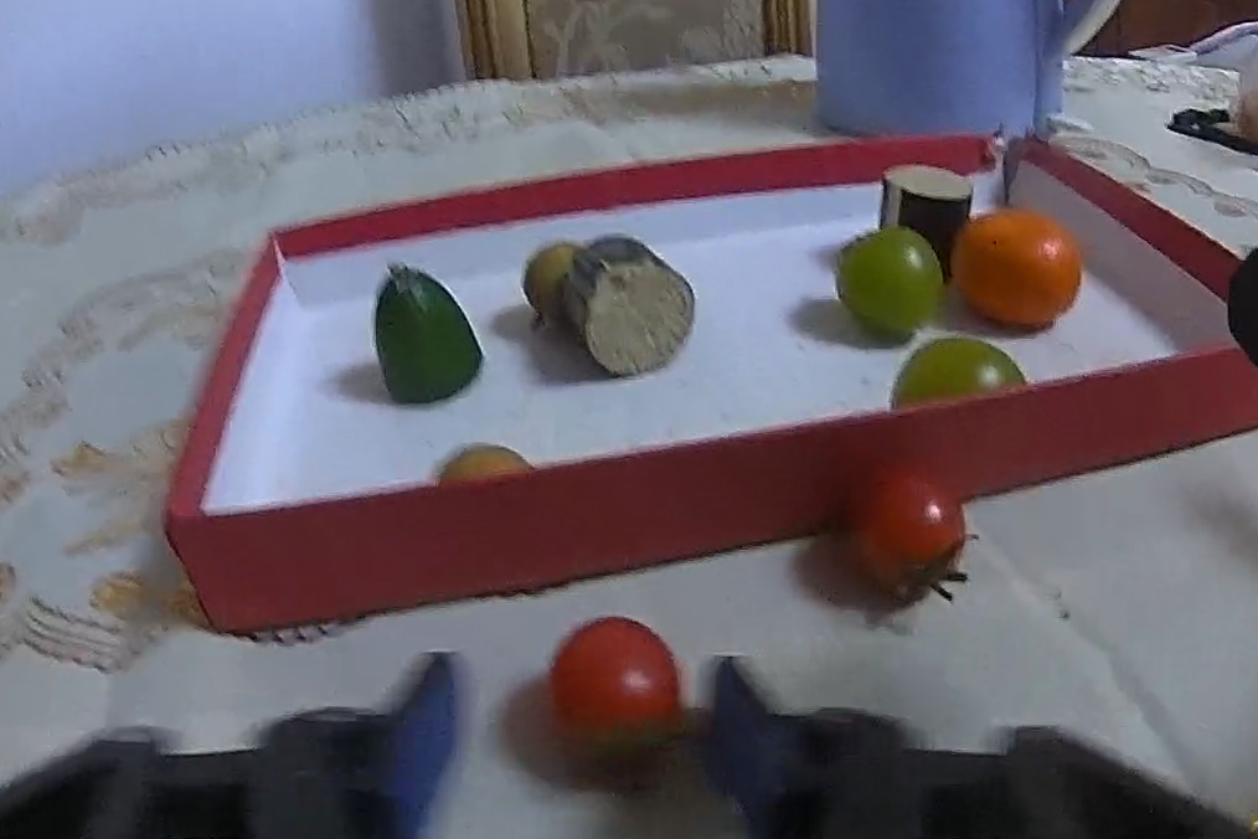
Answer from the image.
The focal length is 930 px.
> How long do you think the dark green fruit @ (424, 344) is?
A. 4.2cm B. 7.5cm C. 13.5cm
A
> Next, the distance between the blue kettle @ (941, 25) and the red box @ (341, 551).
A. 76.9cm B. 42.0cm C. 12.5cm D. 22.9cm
B
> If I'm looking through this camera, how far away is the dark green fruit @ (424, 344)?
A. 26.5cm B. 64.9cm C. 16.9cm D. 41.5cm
A
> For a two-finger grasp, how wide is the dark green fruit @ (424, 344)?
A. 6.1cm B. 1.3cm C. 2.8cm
C
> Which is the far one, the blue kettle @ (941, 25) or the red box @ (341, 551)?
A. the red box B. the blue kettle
B
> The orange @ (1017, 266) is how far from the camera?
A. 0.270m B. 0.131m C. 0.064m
A
